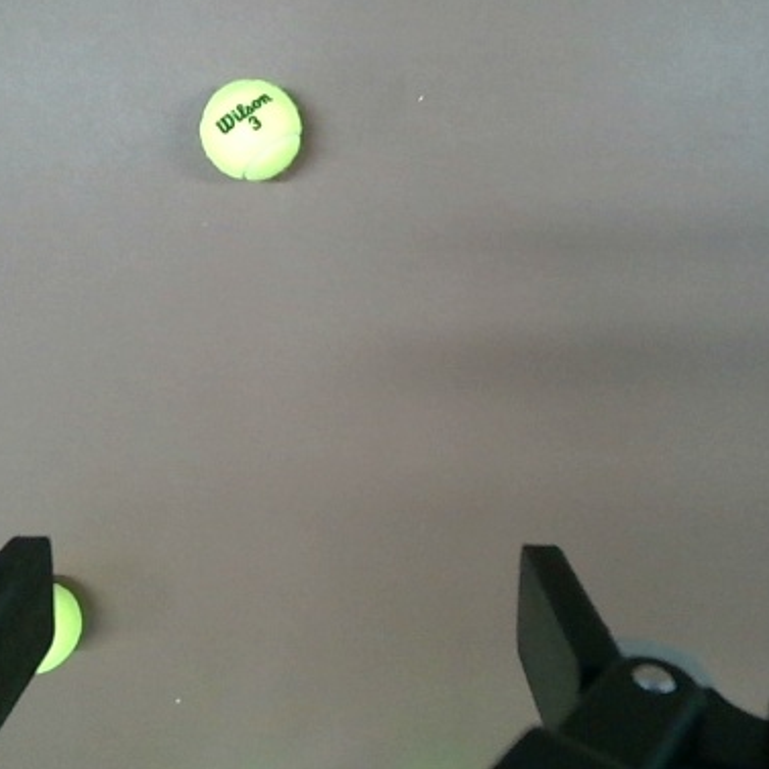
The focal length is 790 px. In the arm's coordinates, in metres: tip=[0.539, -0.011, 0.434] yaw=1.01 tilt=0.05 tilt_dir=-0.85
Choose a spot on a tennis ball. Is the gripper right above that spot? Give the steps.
Tennis ball: at (251, 129)
Spot straight below the gripper: (332, 293)
Gap right in the picture ≈ -0.049 m
Gap up in the picture ≈ 0.118 m
Picture right, in the arm's axes = (cos(yaw), sin(yaw)) = (cos(1.01), sin(1.01)) = (0.532, 0.847)
Picture up, in the arm's axes = (-sin(yaw), cos(yaw)) = (-0.847, 0.532)
Move = gap right · picture right + gap up · picture up = -0.049 · (0.532, 0.847) + 0.118 · (-0.847, 0.532) = (-0.126, 0.021) m
New position = tip + move = (0.539, -0.011) + (-0.126, 0.021) = (0.413, 0.010) m
Length of the move = √((-0.126)² + 0.021²) = 0.128 m
Lined up (within 0.02 m)? 0.128 ≥ 0.02, so no
